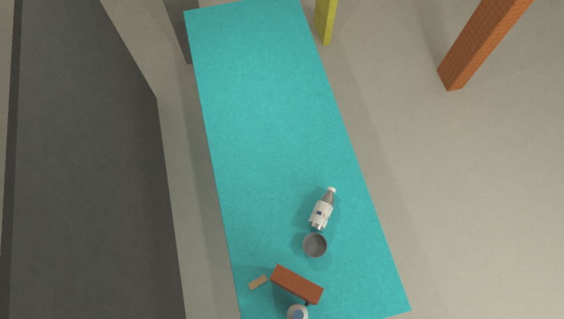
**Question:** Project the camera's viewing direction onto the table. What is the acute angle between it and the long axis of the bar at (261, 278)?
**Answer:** 58°

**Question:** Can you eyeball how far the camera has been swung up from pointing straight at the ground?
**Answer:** 23°

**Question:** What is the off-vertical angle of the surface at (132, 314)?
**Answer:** 0°

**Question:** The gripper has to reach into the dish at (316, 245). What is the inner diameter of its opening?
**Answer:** 0.08 m

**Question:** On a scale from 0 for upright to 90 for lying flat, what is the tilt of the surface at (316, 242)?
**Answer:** 90°

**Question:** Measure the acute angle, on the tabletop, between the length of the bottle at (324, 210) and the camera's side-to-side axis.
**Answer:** 65°

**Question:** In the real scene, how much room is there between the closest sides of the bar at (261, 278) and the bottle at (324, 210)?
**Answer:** 0.21 m

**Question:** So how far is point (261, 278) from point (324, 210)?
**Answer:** 0.31 m

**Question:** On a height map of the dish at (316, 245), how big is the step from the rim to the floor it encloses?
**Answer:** 0.03 m

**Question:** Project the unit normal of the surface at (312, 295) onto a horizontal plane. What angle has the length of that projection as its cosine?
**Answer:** 90°

